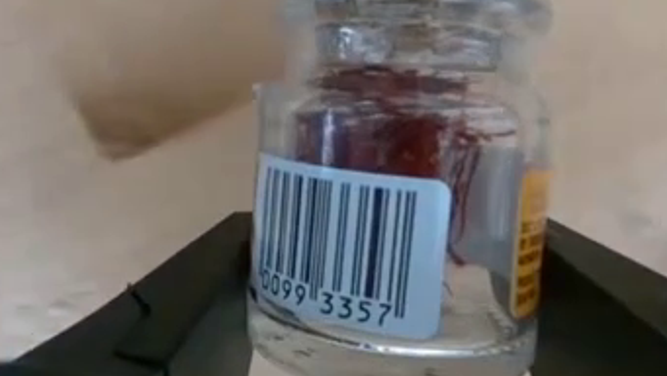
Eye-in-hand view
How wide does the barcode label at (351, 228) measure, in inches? around 0.7 inches
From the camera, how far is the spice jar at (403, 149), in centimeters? around 7.5 centimeters
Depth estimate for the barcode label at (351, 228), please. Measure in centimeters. around 7.6 centimeters
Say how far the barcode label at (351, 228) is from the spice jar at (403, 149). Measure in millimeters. around 11 millimeters
